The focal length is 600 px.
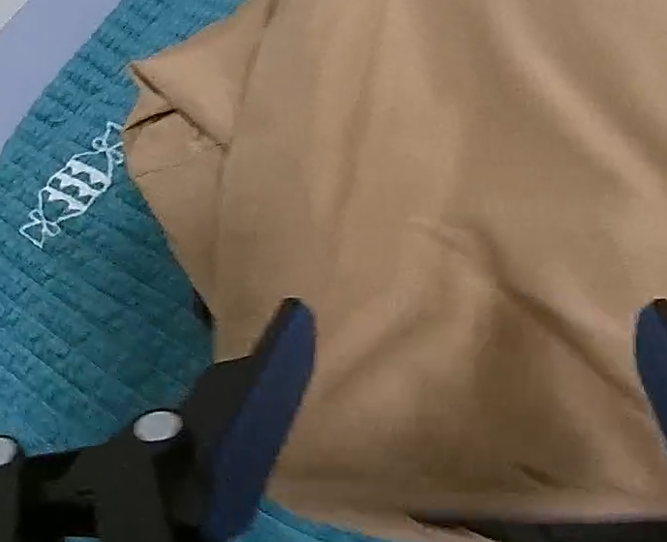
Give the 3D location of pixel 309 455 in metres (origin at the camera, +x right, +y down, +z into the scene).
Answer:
(-0.008, 0.049, 0.154)

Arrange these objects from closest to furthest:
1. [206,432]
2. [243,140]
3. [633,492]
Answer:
[206,432], [633,492], [243,140]

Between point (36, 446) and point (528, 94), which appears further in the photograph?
point (36, 446)

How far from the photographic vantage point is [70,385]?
29.9 centimetres

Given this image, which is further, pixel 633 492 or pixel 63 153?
pixel 63 153

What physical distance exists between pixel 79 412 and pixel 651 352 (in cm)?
28.3

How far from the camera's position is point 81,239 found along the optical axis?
0.33 meters

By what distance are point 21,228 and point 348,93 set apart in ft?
0.84

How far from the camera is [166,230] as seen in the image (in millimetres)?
207

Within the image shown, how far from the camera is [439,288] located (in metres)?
0.16

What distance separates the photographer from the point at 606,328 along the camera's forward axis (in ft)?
0.48

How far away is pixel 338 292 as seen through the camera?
0.549 ft

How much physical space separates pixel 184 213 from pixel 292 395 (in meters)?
0.11

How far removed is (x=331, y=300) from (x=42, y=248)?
24.3cm

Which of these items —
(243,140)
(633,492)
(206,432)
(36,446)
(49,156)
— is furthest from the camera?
(49,156)

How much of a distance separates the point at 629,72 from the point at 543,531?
0.14 meters

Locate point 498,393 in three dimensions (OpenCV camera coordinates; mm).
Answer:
(42, 33, 150)

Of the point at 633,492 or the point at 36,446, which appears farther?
the point at 36,446

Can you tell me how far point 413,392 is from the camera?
0.509 feet

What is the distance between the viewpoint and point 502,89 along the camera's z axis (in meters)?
0.17

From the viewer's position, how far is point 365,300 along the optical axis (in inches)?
6.50

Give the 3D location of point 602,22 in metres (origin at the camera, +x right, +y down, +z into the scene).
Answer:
(0.086, -0.080, 0.166)

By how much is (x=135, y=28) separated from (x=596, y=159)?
355 millimetres
